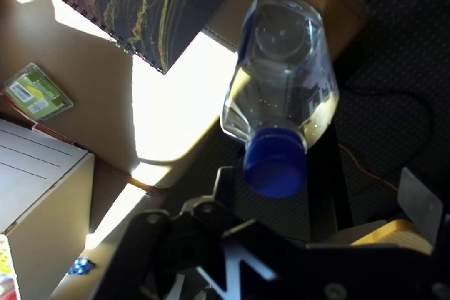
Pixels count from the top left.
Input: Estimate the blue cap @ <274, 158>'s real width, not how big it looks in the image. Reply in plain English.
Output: Close to 3 cm.
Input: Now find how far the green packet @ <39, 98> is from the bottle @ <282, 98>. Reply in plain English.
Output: It comes to 62 cm.
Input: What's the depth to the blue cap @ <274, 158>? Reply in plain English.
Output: The camera is 14 cm from the blue cap @ <274, 158>.
